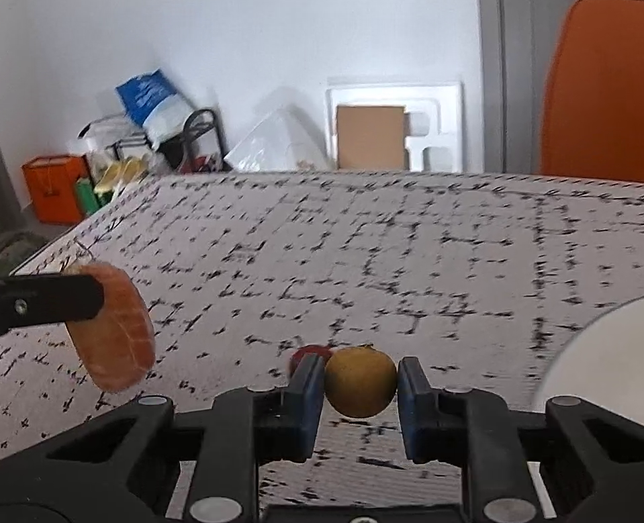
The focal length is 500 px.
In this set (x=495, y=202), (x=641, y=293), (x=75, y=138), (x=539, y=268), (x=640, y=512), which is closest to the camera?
(x=640, y=512)

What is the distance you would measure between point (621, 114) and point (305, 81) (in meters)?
1.331

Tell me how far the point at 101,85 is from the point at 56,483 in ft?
7.640

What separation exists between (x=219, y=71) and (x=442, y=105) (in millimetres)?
852

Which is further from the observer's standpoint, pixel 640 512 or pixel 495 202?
pixel 495 202

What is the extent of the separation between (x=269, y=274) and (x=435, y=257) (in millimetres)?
111

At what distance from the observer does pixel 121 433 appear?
81 millimetres

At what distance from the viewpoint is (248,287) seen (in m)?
0.329

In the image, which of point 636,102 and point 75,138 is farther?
point 75,138

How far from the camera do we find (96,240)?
437 millimetres

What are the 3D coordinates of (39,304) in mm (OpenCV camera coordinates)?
(-100, 16, 157)

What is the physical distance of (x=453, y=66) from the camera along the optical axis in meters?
1.482

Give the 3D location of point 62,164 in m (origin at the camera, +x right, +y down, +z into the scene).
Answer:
(-1.235, -0.446, 2.119)

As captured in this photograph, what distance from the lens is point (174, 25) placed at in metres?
1.750

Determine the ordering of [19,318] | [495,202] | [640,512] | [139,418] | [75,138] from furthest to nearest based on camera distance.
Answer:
[75,138] > [495,202] > [19,318] > [139,418] > [640,512]

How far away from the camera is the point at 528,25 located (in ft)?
4.315

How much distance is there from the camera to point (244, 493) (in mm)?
62

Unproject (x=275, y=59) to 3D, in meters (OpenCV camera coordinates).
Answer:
(-0.175, -0.721, 1.695)

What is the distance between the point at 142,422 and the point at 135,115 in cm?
189.5

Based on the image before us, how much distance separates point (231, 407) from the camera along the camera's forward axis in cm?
8.8

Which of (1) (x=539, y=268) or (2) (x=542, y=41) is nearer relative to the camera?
(1) (x=539, y=268)

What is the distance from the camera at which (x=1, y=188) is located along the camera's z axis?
2.307 m

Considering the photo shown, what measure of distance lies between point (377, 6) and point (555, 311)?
1.477 metres
